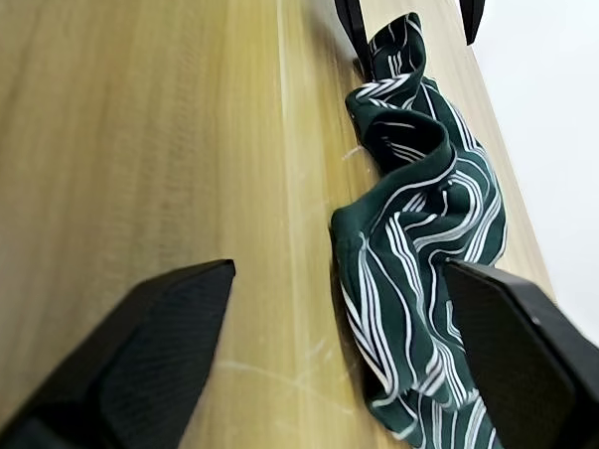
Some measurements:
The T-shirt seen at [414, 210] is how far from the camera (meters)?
The depth is 0.197 meters.
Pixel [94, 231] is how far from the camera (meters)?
The depth is 0.097 meters.
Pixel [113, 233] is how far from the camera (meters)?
The depth is 0.100 meters.
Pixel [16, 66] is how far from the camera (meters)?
The depth is 0.097 meters.
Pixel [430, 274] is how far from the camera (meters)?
The depth is 0.200 meters.
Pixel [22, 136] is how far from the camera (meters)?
The depth is 0.092 meters.
